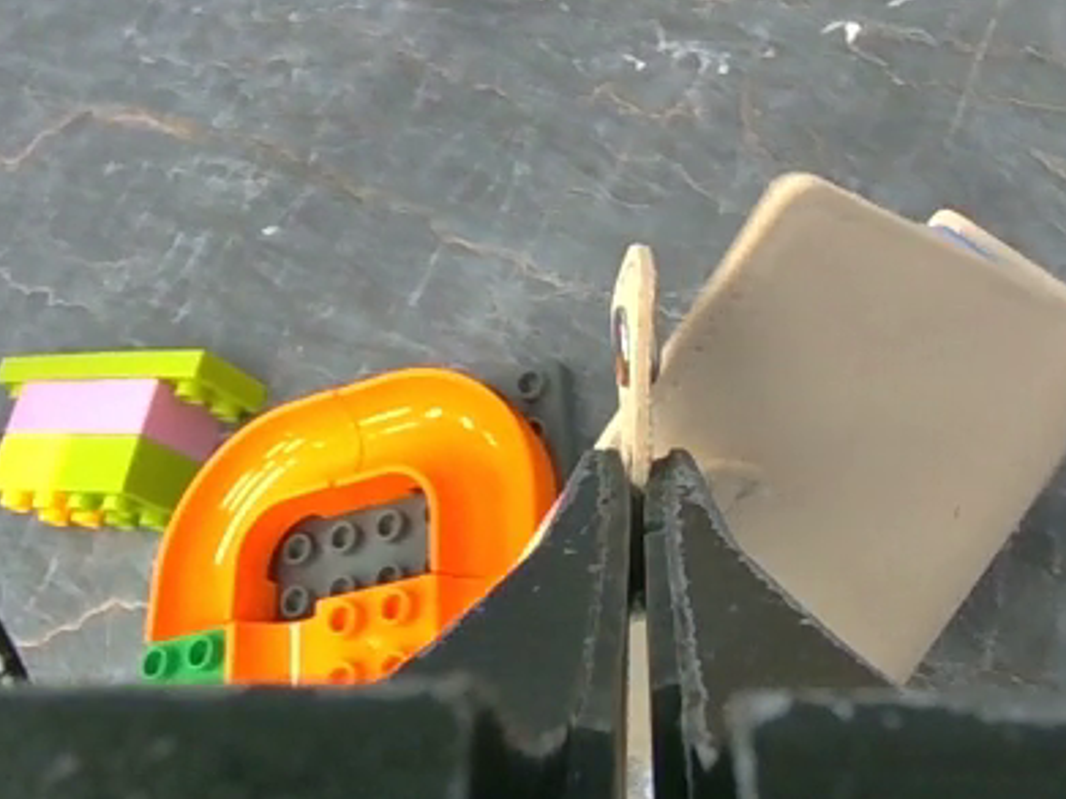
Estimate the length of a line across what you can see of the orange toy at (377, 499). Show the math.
True size ≈ 10.1 cm
Edges: (221, 632), (498, 398)
Apparent size = √((498 - 221)² + (632 - 398)²) = 363 px
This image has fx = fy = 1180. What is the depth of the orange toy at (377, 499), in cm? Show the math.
Distance = focal length · true size / apparent size = 1180 · 10.1 / 363 = 32.8 cm
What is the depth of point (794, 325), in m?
0.163
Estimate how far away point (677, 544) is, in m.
0.109
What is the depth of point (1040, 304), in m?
0.173
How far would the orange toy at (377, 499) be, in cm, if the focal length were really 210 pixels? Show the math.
Distance = focal length · true size / apparent size = 210 · 10.1 / 363 = 5.8 cm
